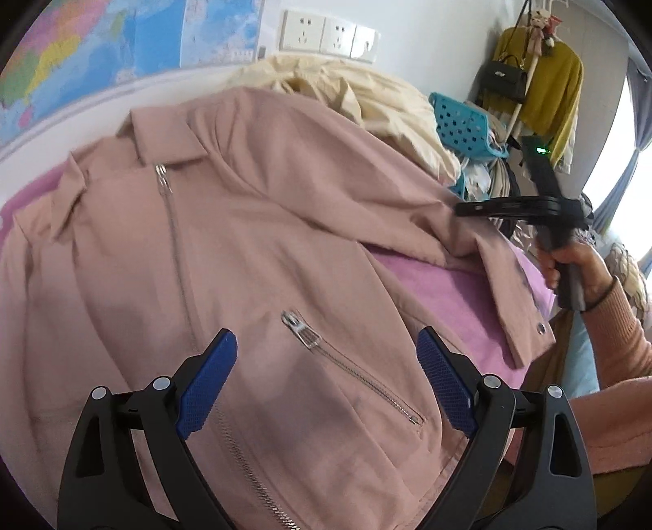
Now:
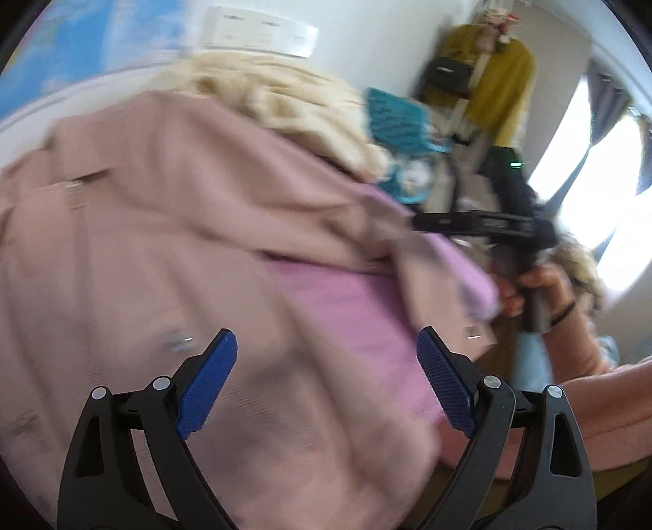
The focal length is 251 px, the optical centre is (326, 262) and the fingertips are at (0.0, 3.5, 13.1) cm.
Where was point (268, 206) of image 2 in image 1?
[368, 202]
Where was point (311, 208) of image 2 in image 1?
[406, 205]
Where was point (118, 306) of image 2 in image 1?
[224, 289]
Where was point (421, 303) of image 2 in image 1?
[502, 300]
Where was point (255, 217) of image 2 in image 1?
[358, 210]
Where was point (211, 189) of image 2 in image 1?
[317, 182]
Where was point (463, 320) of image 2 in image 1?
[534, 316]
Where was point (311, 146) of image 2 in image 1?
[399, 149]
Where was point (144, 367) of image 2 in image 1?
[255, 349]
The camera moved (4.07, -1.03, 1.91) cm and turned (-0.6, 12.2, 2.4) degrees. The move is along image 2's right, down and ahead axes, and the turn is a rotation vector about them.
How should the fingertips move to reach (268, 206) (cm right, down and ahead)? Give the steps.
Match in image 1: (368, 202)
Lens distortion: small
Corrected for the turn = (368, 202) rotated by (0.6, -12.2, -2.4) degrees = (312, 199)
Disparity in x = 312 - 268 = 44 px
Pixels from centre = 312 - 326 = -14 px
Depth = (focal length × move right - pixels from centre × move ahead) / disparity = (251 × 4.07 - (-14) × 1.91) / 44 = (1021.57 - (-26.74)) / 44 = 1048.31 / 44 = 23.8 cm
Right of the camera ≈ -5.8 cm
Down from the camera ≈ -5.5 cm
From the fingertips = (right, down, depth) - fingertips = (-5.8, -5.5, 23.8) - (0.0, 3.5, 13.1) = (-5.8, -9.0, 10.7) cm
Between the fingers? no
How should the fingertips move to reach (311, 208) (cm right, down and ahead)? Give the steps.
Match in image 1: (406, 205)
Lens distortion: too large to triangulate
Depth ≈ 26.4 cm
Right of the camera = (x - centre x) × depth / focal length = (311 - 326) × 26.4 / 251 = -1.6 cm
Down from the camera = (y - centre y) × depth / focal length = (208 - 262) × 26.4 / 251 = -5.7 cm
From the fingertips = (right, down, depth) - fingertips = (-1.6, -5.7, 26.4) - (0.0, 3.5, 13.1) = (-1.6, -9.2, 13.3) cm
Between the fingers? no
